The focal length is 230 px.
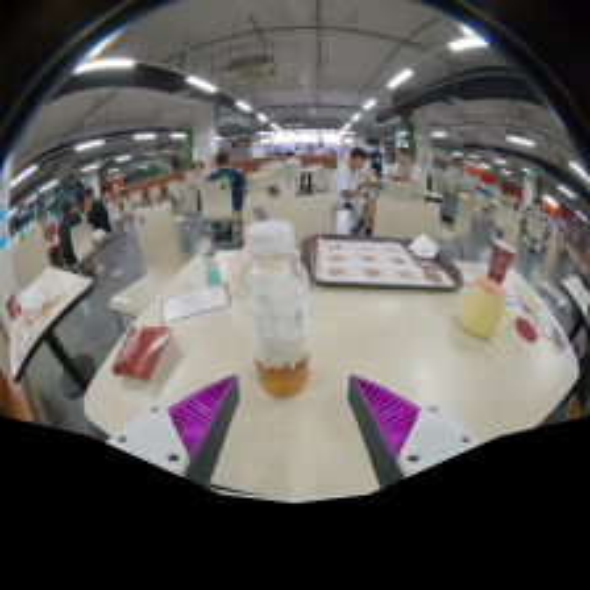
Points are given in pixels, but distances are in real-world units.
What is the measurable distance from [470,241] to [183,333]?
4712 millimetres

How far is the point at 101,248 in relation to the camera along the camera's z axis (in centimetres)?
361.5

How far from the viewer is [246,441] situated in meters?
0.221

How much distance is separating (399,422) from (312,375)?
222mm

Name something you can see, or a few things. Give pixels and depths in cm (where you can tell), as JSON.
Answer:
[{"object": "clear plastic bottle", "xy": [275, 306]}, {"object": "red packet", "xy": [140, 351], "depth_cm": 28.3}, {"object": "pale table", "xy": [304, 435], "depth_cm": 22.7}]

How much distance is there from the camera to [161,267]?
120.4cm

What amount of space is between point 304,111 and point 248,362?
8260 millimetres

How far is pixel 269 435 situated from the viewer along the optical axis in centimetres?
22.8

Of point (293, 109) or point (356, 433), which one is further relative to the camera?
point (293, 109)

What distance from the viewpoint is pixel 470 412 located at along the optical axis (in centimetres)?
21.2

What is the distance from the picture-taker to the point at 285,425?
0.240 meters

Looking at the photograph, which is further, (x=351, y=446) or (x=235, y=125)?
(x=235, y=125)

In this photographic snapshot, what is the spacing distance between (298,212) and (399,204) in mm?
405

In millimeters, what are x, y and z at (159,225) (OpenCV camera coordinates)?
(-742, -376, 1056)

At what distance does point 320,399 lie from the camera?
0.888 ft

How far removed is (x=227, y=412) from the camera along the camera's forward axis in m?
0.115

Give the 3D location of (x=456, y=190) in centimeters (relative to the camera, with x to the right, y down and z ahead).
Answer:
(501.0, -320.2, 523.7)

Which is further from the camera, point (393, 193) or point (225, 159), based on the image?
point (225, 159)
